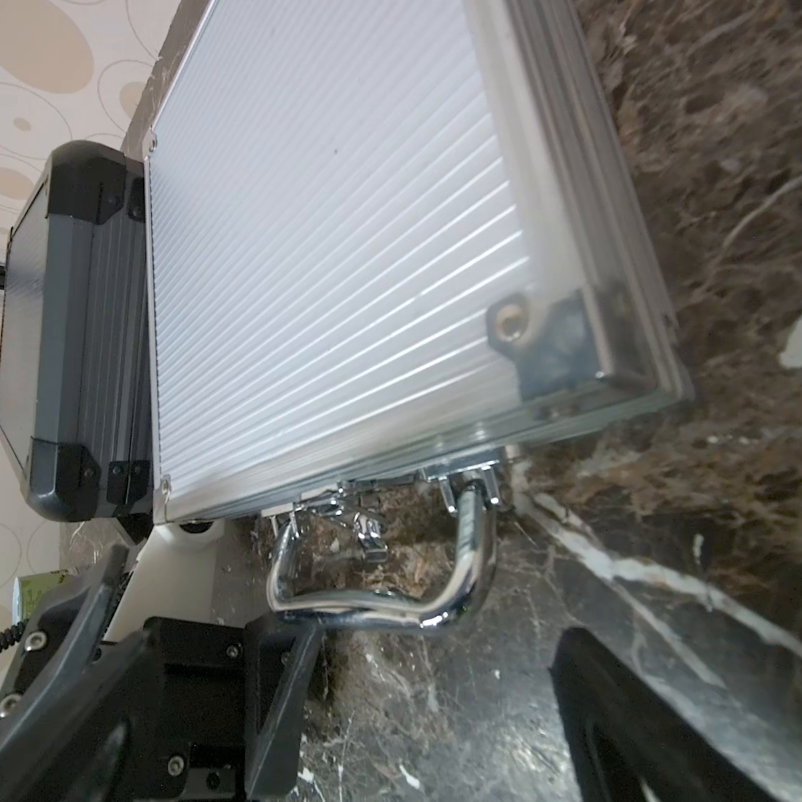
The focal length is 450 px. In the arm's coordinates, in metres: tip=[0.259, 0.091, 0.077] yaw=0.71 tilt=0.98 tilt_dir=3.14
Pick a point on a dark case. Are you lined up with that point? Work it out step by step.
Dark case: at (72, 393)
Going straight down, the gripper lands at: (526, 589)
Offset right in the image ≈ -0.242 m
Offset up in the image ≈ 0.071 m
Image right, in the arm's axes = (cos(yaw), sin(yaw)) = (cos(0.71), sin(0.71)) = (0.758, 0.652)
Image up, in the arm's axes = (-sin(yaw), cos(yaw)) = (-0.652, 0.758)
Move = offset right × image right + offset up × image up = -0.242 × (0.758, 0.652) + 0.071 × (-0.652, 0.758) = (-0.230, -0.104) m
New position = tip + move = (0.259, 0.091) + (-0.230, -0.104) = (0.029, -0.013) m
Length of the move = √((-0.230)² + (-0.104)²) = 0.252 m
Lined up (within 0.02 m)? 0.252 ≥ 0.02, so no
